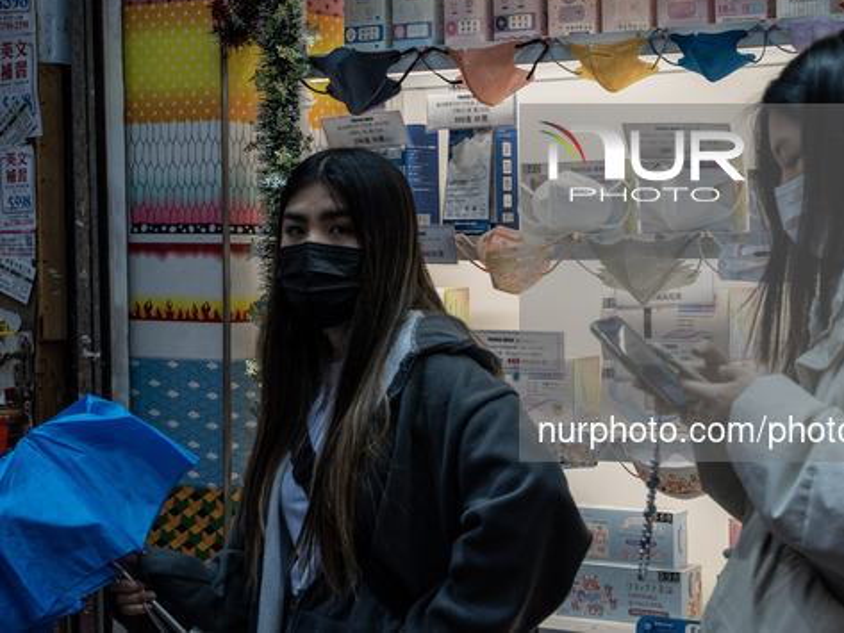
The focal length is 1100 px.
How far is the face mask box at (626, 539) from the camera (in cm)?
301.6
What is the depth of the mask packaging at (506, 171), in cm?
311.9
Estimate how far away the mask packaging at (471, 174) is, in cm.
316.0
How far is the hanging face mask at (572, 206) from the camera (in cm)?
291.8
